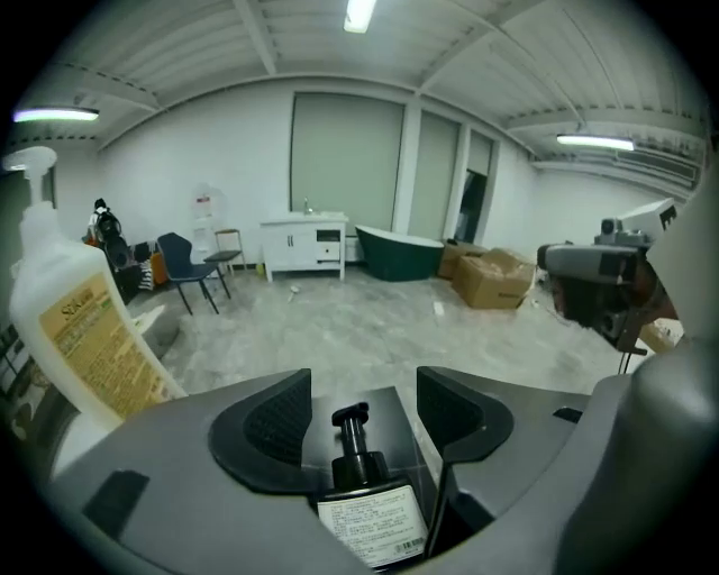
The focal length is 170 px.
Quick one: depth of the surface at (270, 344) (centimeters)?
118.2
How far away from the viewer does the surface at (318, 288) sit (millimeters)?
1996
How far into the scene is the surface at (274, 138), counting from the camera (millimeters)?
1669
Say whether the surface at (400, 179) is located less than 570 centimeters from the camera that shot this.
yes
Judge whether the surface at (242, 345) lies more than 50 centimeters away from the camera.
yes
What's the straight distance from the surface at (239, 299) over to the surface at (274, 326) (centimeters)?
70.0
